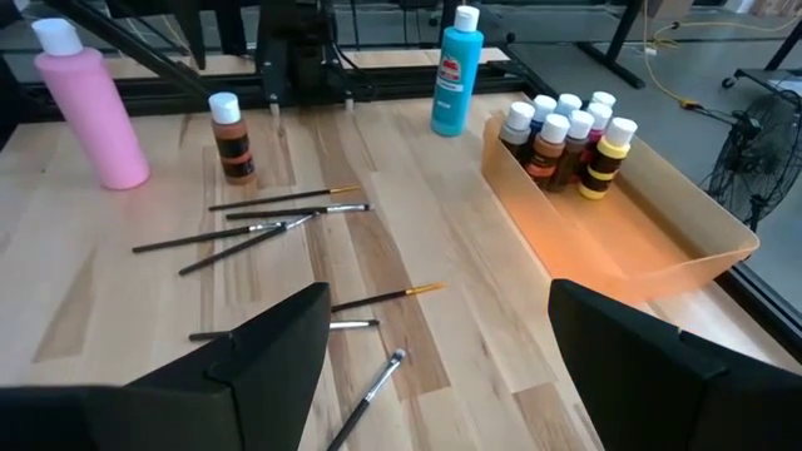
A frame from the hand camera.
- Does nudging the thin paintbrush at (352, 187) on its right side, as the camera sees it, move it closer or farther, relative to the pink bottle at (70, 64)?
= closer
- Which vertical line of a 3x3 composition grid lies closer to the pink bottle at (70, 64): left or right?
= left
